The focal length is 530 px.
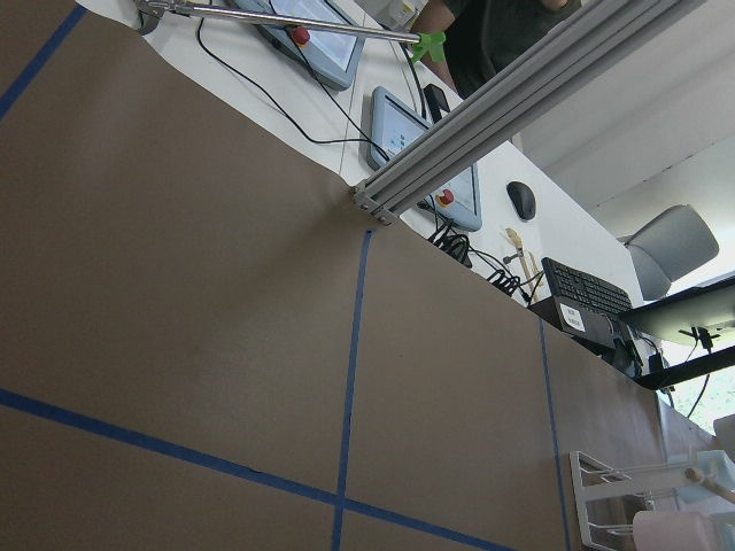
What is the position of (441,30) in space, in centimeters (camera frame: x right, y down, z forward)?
(21.7, -73.2, 157.3)

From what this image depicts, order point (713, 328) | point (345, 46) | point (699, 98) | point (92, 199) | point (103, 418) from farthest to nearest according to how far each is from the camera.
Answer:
point (699, 98), point (713, 328), point (345, 46), point (92, 199), point (103, 418)

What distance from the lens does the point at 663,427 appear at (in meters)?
1.104

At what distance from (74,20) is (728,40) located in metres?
2.459

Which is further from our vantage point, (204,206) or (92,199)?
(204,206)

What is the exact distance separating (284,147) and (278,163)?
31 mm

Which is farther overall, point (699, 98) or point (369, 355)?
point (699, 98)

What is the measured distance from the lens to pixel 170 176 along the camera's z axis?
21.08 inches

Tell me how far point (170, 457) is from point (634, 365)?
1.206 m

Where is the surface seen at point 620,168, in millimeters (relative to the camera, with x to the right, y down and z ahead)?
(1131, -495, 2389)

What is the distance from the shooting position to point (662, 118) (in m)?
2.318

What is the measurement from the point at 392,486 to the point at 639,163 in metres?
2.227

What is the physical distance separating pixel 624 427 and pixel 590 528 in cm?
27.6

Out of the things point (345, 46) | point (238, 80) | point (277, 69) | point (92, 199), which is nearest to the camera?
point (92, 199)

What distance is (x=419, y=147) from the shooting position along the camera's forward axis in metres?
0.636

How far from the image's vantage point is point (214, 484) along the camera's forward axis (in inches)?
17.17

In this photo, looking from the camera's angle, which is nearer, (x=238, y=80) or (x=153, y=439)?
(x=153, y=439)

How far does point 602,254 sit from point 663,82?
1.182 meters

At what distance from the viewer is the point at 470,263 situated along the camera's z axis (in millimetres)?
1033

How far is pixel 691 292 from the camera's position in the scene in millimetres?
1016

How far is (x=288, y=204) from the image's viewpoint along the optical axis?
2.071 ft

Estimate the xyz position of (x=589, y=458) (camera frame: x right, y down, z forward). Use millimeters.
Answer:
(348, 283, 837)

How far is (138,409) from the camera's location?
1.380 ft
